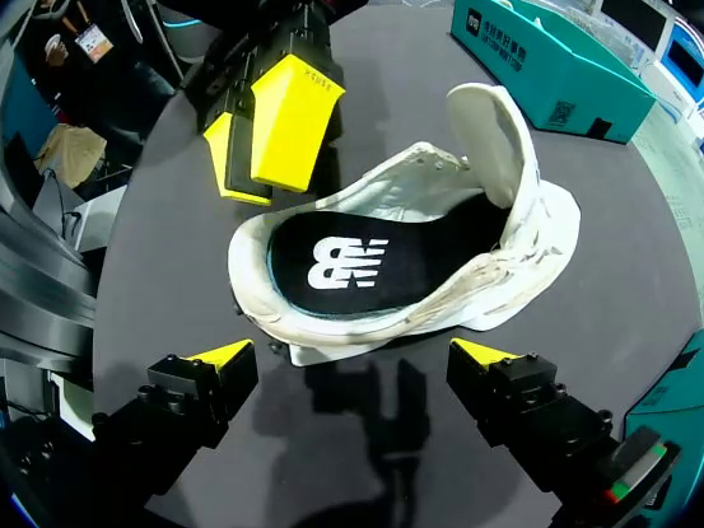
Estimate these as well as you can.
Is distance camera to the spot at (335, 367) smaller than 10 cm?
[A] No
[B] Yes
[A] No
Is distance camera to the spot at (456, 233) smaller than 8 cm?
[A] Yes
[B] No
[B] No
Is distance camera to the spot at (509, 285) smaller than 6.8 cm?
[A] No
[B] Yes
[A] No
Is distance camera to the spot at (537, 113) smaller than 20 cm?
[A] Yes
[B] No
[B] No
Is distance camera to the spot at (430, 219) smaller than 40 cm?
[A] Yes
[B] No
[A] Yes
